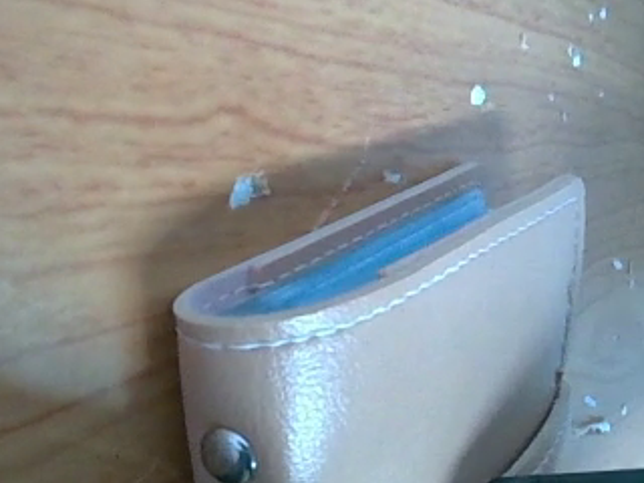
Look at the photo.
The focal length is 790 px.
Of the point at (594, 401) and the point at (492, 123), the shallower in depth is the point at (492, 123).
The point at (417, 59) appears at a camera distance of 11.9 centimeters.
When the point at (486, 149) and the point at (65, 310) are compared by camera distance, the farther is the point at (486, 149).
In this image, the depth of the point at (393, 188) is roughly 11.9 centimeters.
The estimated depth of the point at (198, 49) from the camera is 8.5 centimeters.
The actual distance between the point at (393, 188) and the point at (417, 59) is close to 1.9 centimeters.
